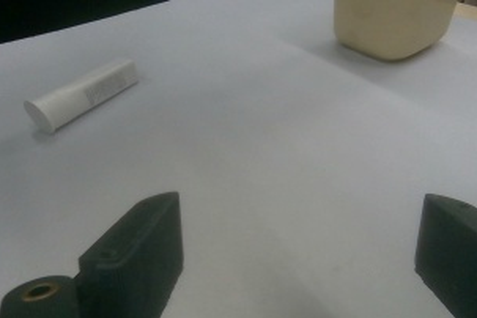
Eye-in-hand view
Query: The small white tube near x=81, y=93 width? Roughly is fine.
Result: That'd be about 1 in.
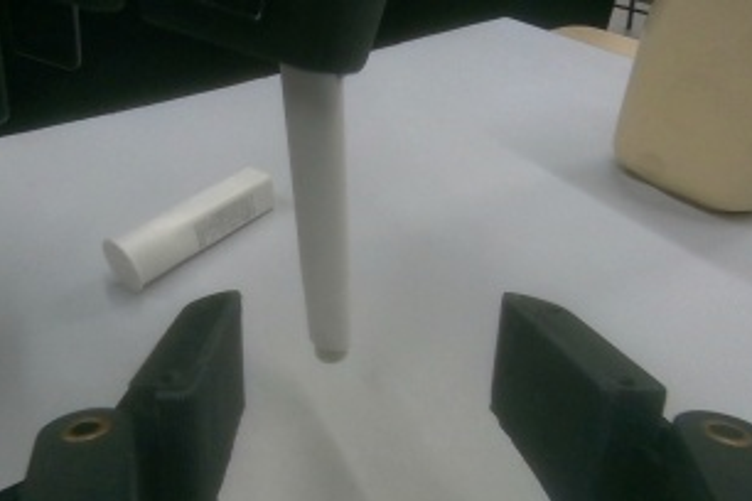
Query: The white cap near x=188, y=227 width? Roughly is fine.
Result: That'd be about 1 in.
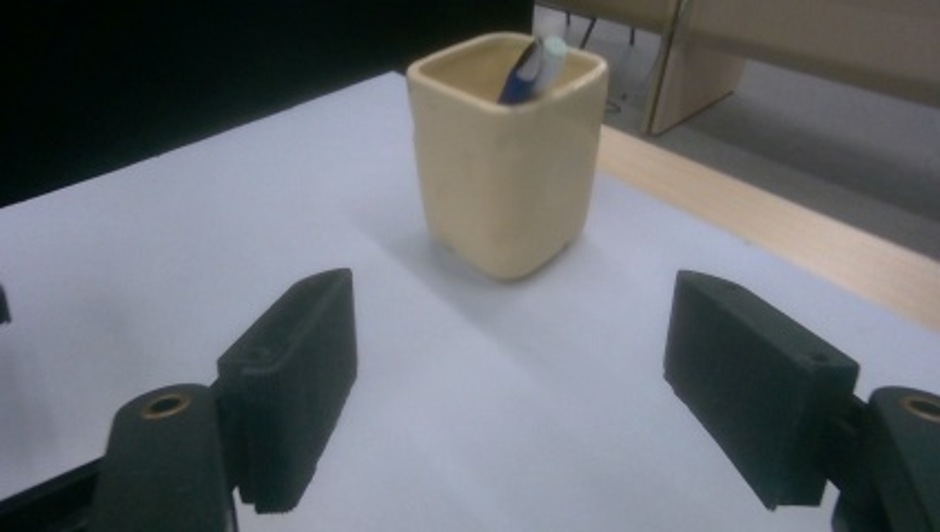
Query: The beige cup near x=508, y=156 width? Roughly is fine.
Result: That'd be about 4 in.
